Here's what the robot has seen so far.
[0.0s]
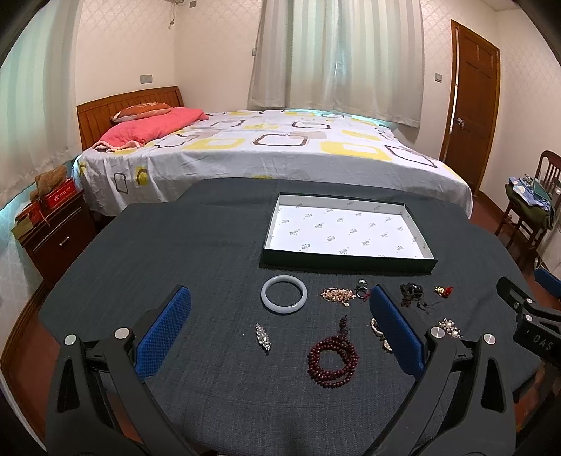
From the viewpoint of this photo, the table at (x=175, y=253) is 387 millimeters away.
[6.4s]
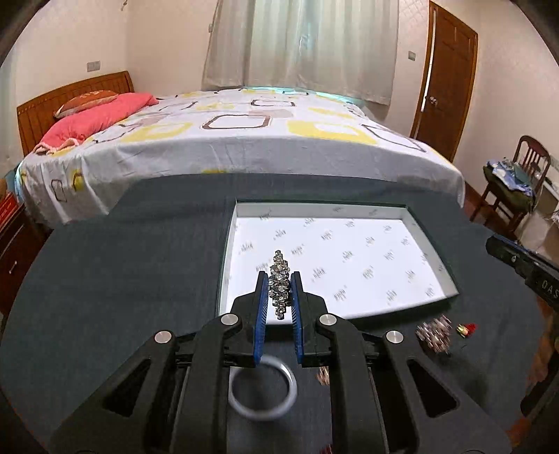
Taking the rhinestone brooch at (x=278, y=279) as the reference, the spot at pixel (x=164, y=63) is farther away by 1206 millimeters.
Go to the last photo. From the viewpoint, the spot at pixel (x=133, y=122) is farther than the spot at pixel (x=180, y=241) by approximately 448 millimeters.
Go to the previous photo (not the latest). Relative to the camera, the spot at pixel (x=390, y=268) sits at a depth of 343 millimeters.
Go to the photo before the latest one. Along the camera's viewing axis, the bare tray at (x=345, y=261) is 344 millimeters out.
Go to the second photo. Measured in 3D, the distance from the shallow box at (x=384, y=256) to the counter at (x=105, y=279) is 433 millimeters.
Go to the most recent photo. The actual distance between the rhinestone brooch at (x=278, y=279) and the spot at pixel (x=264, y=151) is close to 450 millimeters.
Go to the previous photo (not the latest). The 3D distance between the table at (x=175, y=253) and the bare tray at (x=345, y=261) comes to 316 millimeters.
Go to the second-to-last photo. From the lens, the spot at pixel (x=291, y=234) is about 437 millimeters away.
